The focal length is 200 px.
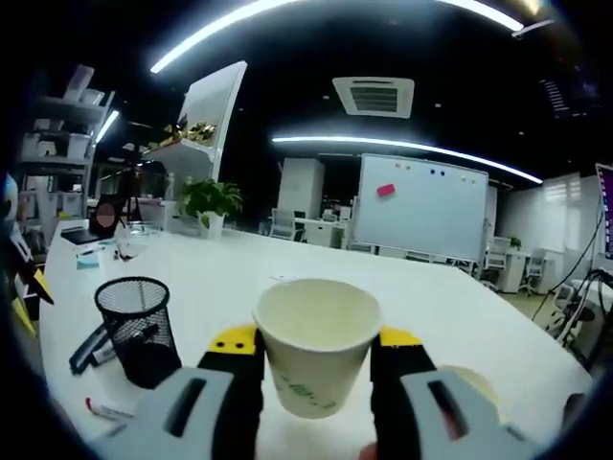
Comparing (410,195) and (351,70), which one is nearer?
(410,195)

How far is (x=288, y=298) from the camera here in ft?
0.391

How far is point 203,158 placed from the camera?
3.787 ft

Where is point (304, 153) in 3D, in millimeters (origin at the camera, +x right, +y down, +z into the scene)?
(-331, -2259, 5637)

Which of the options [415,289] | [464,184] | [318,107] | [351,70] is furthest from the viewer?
[318,107]

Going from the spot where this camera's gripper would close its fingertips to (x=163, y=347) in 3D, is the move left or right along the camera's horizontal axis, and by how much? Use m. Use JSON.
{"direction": "left", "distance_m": 0.158}

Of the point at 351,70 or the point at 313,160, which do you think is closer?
the point at 351,70

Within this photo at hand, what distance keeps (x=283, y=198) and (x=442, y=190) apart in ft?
16.899

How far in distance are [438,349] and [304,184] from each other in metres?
5.682

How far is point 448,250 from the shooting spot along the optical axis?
1044mm

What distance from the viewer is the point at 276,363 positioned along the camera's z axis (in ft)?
0.281

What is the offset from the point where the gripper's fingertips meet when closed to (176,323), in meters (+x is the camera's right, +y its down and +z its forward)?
(-0.226, 0.089, 0.106)

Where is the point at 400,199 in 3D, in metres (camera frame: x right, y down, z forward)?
(0.529, -0.191, 1.164)

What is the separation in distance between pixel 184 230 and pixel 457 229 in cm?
162.6

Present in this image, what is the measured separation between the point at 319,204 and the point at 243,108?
370.7 centimetres

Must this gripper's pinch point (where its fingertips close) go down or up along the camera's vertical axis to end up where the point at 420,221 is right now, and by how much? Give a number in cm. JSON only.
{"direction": "up", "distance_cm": 10.9}

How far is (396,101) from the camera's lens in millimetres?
2023

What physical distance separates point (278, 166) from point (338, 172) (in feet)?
6.087

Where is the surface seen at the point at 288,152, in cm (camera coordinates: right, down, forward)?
(-79.1, -231.7, 567.3)

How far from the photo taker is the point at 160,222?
89.8 cm

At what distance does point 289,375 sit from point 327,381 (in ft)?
0.063

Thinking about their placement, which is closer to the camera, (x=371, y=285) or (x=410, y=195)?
(x=371, y=285)

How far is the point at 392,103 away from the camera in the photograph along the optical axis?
2.087 metres

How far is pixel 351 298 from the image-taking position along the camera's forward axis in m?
0.115

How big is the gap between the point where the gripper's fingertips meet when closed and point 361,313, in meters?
0.027

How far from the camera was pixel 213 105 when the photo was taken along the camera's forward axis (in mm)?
1172

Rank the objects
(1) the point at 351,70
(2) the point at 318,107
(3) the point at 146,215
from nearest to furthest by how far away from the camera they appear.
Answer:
(3) the point at 146,215 → (1) the point at 351,70 → (2) the point at 318,107
